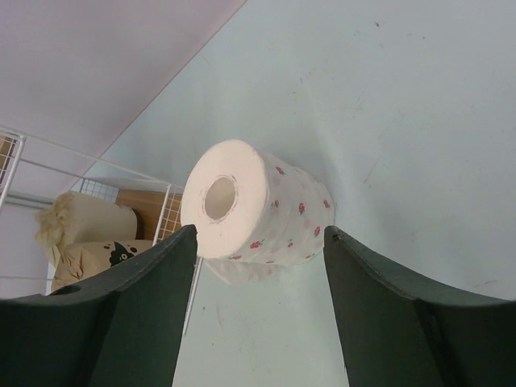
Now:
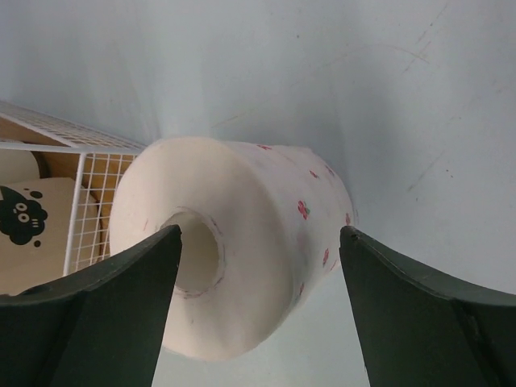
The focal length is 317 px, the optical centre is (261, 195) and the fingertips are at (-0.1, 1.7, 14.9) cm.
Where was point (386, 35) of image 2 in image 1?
[341, 102]
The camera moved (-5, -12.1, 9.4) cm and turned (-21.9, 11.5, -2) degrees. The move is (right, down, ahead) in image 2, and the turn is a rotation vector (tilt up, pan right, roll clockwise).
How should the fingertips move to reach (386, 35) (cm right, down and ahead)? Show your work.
Same point in image 1: (341, 102)
Lens distortion: small
Corrected for the turn = (341, 102) rotated by (21.9, -11.5, 2) degrees = (291, -46)
Parallax in x = 291 - 386 = -95 px
Pixels from centre = 291 - 261 = 30 px
Depth = (focal length * move right - pixels from centre * move ahead) / parallax = (317 * (-5) - 30 * 9.4) / (-95) = (-1585 - 282) / (-95) = -1867 / (-95) = 19.7 cm
Right of the camera = (x - centre x) * depth / focal length = (386 - 261) * 19.7 / 317 = 7.8 cm
Down from the camera = (y - centre y) * depth / focal length = (35 - 195) * 19.7 / 317 = -9.9 cm
Offset = (right, down, depth) - fingertips = (7.8, -9.9, 19.7) - (-0.1, 1.7, 14.9) = (7.9, -11.6, 4.8) cm
Between the fingers? no
